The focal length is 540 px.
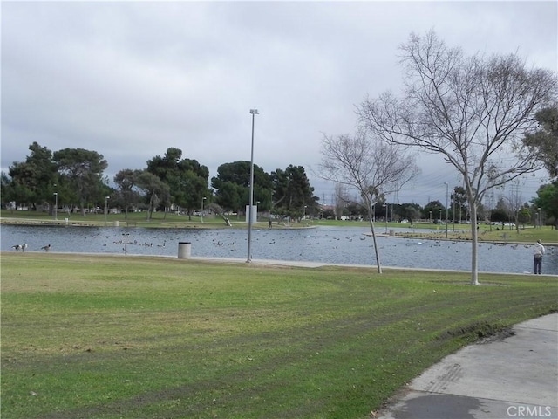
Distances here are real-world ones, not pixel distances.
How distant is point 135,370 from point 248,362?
151 centimetres

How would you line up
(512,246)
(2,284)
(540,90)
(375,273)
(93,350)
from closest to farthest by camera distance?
(93,350)
(2,284)
(540,90)
(375,273)
(512,246)

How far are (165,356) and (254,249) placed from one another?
39.8 meters

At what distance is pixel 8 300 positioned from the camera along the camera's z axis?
1130cm

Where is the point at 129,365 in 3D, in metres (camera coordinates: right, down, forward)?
(-1.95, 2.03, 7.02)

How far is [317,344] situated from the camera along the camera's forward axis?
8.62 meters

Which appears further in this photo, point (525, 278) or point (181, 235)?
point (181, 235)

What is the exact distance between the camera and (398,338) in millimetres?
9328

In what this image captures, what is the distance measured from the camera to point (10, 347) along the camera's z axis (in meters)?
7.66

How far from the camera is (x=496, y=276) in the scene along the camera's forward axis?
971 inches

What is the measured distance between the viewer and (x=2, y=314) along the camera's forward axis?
984 centimetres

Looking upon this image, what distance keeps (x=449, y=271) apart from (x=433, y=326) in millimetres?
16938

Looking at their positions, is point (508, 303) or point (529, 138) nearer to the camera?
point (508, 303)

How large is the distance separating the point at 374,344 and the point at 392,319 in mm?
2222

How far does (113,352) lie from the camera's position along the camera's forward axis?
7633 millimetres

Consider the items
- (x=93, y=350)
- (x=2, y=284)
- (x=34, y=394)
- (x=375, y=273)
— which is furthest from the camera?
(x=375, y=273)

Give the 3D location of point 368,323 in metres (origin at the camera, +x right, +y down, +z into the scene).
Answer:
(1.74, 2.21, 10.45)

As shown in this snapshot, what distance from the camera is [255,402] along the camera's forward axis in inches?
232

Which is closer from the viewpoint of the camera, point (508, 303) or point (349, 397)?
point (349, 397)

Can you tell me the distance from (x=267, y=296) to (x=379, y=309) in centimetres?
292

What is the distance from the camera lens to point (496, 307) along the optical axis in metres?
13.2

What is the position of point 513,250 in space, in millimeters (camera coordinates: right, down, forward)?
(24881, 4309, 57156)

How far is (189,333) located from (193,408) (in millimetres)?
3348
